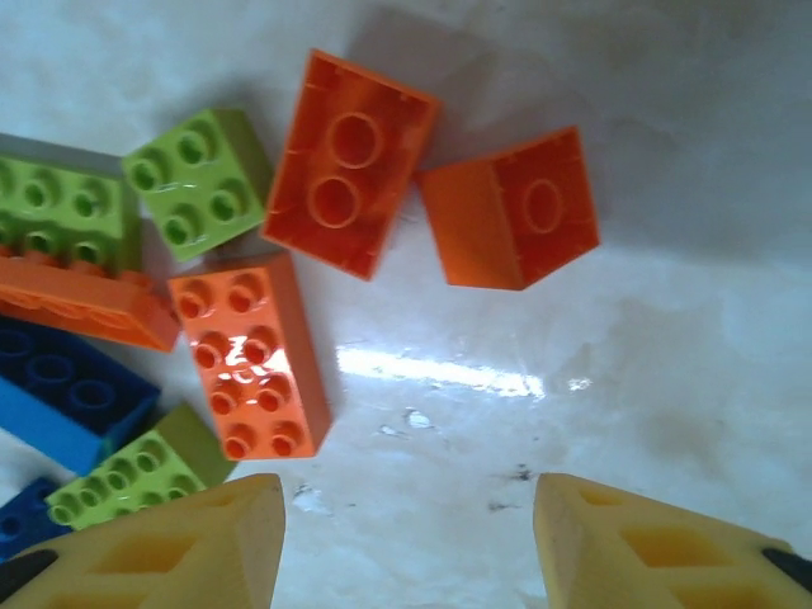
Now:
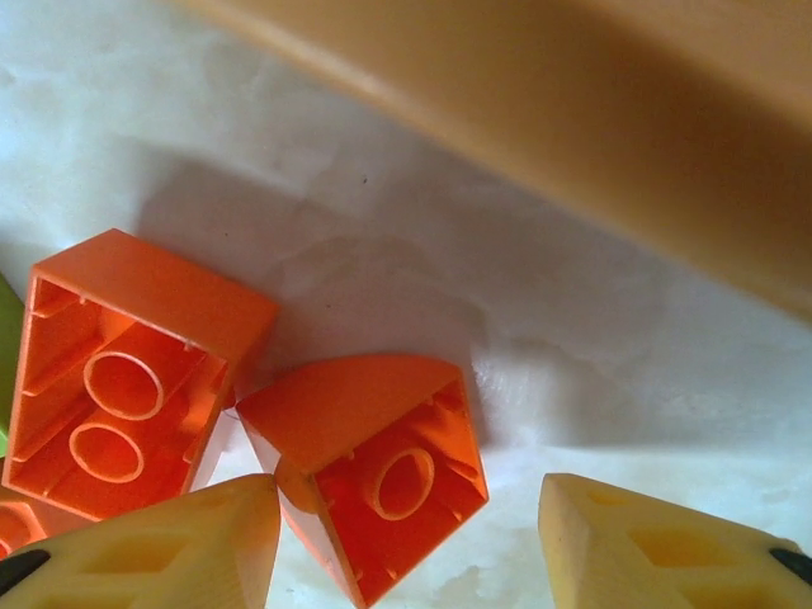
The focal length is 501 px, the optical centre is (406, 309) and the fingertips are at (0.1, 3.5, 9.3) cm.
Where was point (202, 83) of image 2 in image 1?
out of view
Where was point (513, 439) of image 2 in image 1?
[612, 209]
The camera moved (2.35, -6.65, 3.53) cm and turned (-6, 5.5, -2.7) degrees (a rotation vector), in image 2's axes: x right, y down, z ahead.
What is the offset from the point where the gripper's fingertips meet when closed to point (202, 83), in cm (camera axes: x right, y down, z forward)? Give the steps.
Match in image 1: out of view, so can't triangulate
Depth by eye: about 7.9 cm
Right of the camera = (x - centre x) * depth / focal length = (202 - 406) * 7.9 / 501 = -3.2 cm
Down from the camera = (y - centre y) * depth / focal length = (83 - 309) * 7.9 / 501 = -3.6 cm
Offset = (right, down, depth) - fingertips = (-3.2, -3.6, 7.9) - (0.1, 3.5, 9.3) = (-3.3, -7.1, -1.4) cm
Between the fingers? no
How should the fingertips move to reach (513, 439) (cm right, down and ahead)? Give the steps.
Match in image 1: (612, 209)
Lens distortion: small
Corrected for the turn = (612, 209) rotated by (6, -5.5, 2.7) degrees = (568, 166)
Shift in y = 166 - 439 = -273 px
Pixels from centre = 166 - 309 = -143 px
Depth = (focal length * move down - pixels from centre * move ahead) / shift = (501 * (-6.65) - (-143) * 3.53) / (-273) = (-3331.65 - (-504.79)) / (-273) = -2826.86 / (-273) = 10.4 cm
Right of the camera = (x - centre x) * depth / focal length = (513 - 406) * 10.4 / 501 = 2.2 cm
Down from the camera = (y - centre y) * depth / focal length = (439 - 309) * 10.4 / 501 = 2.7 cm
Offset = (right, down, depth) - fingertips = (2.2, 2.7, 10.4) - (0.1, 3.5, 9.3) = (2.1, -0.8, 1.1) cm
Between the fingers? maybe
